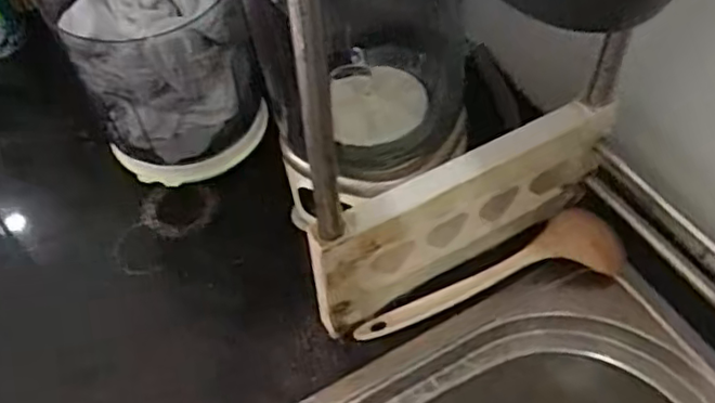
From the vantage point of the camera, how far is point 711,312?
1.694ft

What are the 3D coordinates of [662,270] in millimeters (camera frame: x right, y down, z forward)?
(234, 53, 525)

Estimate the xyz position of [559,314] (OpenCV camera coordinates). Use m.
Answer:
(0.156, 0.087, 0.527)

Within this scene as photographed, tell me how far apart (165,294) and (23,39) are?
1.466 ft

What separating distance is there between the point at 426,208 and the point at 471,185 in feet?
0.122

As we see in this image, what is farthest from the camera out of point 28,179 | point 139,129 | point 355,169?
point 28,179

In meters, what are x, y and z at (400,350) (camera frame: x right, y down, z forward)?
(0.032, 0.111, 0.509)

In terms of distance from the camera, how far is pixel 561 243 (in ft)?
1.741

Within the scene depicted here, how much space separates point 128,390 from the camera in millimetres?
1036

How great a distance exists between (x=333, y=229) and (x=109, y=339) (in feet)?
2.462

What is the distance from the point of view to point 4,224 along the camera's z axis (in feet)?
3.023

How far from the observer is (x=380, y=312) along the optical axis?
524 mm

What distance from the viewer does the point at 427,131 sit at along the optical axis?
0.495 meters

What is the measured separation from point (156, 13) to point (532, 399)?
418 millimetres

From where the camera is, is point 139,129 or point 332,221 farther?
point 139,129

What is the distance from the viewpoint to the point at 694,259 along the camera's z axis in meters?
0.522

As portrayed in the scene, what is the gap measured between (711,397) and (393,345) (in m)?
0.232

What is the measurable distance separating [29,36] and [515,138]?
1.793 feet

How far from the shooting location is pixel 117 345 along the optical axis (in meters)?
1.041

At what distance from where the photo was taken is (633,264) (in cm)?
52.9

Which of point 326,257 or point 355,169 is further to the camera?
point 355,169

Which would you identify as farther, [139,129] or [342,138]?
[139,129]

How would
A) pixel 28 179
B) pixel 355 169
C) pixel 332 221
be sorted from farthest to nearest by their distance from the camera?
pixel 28 179
pixel 355 169
pixel 332 221
